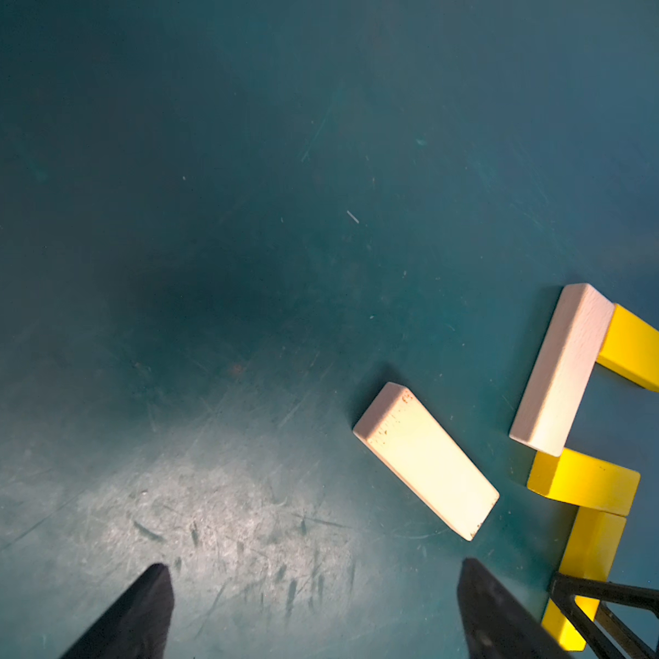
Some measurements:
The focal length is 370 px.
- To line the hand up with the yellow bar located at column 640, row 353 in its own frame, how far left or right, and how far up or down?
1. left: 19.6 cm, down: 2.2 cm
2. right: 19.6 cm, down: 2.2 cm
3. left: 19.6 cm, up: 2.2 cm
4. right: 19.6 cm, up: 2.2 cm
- 2
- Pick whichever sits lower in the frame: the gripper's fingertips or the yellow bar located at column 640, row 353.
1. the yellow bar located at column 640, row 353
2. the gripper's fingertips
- 2
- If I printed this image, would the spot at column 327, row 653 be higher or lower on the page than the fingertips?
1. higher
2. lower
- 2
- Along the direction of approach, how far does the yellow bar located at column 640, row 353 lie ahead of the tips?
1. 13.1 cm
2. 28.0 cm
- 1
